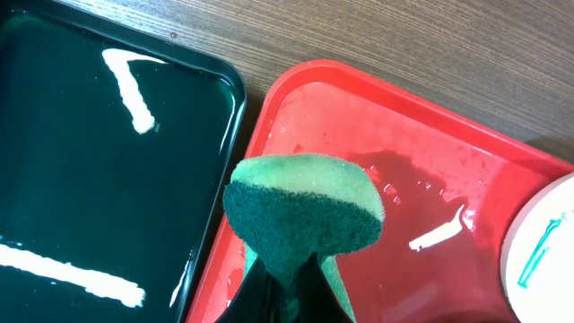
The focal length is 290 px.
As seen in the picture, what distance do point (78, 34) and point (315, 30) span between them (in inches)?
6.87

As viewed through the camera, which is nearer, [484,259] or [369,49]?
[369,49]

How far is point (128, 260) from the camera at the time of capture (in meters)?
0.227

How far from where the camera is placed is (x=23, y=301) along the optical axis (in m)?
0.220

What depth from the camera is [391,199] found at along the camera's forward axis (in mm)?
256

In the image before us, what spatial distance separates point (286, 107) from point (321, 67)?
0.041 m

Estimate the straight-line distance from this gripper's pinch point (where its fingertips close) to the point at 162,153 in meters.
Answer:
0.164

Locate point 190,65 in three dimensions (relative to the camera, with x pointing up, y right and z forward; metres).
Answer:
(0.070, -0.072, 0.211)

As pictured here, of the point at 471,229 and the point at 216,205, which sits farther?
the point at 471,229

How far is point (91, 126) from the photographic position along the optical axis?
8.40 inches

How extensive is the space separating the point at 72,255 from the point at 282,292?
221 mm

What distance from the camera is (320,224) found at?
7.9cm

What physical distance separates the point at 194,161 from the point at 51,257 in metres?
0.129

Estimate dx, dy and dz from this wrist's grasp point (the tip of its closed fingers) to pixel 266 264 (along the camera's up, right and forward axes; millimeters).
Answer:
(6, -5, -16)

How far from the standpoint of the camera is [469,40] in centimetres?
25.4

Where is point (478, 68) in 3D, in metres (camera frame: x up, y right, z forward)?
(0.084, 0.170, 0.258)

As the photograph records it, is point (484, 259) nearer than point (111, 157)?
No

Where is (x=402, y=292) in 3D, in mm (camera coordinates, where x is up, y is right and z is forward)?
(-120, 105, 267)

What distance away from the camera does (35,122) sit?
8.18 inches

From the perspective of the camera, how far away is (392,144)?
0.250 metres

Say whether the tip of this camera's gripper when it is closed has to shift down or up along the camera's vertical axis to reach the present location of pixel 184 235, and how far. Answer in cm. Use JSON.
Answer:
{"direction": "down", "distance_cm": 2.4}

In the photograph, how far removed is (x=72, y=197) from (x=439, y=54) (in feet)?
1.047

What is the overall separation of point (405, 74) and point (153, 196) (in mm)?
230

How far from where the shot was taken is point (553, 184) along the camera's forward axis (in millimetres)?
261

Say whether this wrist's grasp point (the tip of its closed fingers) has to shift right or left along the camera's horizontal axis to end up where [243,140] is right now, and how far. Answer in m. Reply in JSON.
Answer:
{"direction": "left", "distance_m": 0.035}
